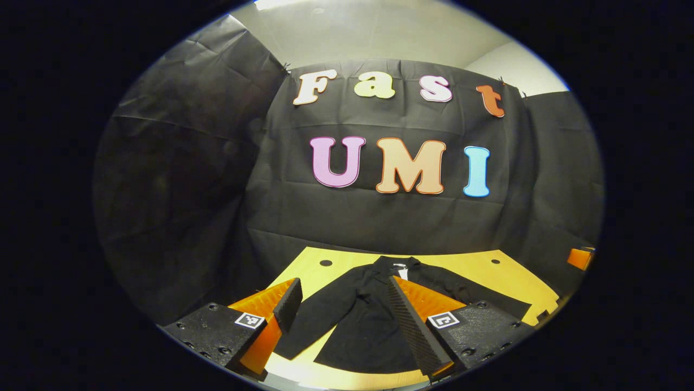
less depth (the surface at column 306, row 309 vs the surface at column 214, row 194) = surface at column 306, row 309
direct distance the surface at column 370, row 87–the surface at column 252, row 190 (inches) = 38.8
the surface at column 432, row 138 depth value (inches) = 28.7
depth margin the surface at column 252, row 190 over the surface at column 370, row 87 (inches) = 5.2
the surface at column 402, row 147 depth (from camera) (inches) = 30.3
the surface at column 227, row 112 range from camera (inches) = 24.1
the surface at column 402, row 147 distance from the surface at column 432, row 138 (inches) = 6.8
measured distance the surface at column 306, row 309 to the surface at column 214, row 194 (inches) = 27.6
